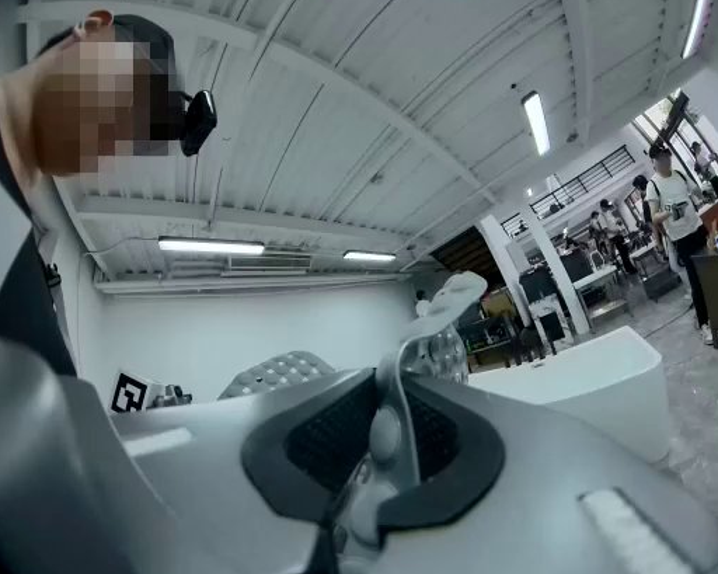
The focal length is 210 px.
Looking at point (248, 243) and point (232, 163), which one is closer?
point (232, 163)

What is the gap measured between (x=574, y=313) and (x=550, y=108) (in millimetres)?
3013

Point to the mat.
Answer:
(446,355)

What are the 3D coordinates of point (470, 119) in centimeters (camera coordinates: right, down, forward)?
(114.9, -175.7, 165.4)

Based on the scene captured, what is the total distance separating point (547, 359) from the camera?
122.9 cm

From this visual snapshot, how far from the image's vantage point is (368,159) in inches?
78.75

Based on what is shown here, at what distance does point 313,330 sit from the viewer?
3391 millimetres

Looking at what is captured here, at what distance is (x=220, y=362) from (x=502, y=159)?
15.881ft

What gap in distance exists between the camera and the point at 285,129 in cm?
147.0

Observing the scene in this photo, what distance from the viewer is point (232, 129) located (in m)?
1.31

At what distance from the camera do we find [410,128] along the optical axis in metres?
1.51

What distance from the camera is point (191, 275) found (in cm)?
263.6

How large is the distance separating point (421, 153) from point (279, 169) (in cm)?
154.3

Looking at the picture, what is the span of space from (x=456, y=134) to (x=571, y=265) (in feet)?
9.21

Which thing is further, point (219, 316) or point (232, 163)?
point (219, 316)

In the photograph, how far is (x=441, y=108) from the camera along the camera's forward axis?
4.955 ft

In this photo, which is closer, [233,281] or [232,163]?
[232,163]

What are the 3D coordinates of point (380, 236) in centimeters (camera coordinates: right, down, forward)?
(35.7, -84.2, 344.2)
